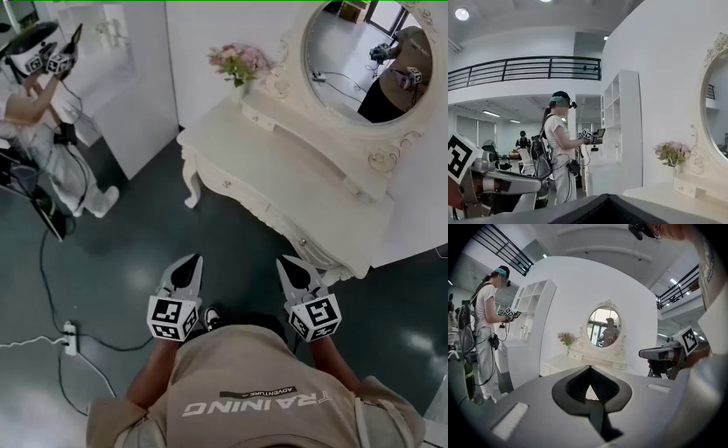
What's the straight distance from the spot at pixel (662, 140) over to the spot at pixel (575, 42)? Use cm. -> 437.1
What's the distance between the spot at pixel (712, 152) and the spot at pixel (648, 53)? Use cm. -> 111.7
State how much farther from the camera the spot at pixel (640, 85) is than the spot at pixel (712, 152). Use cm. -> 92.7
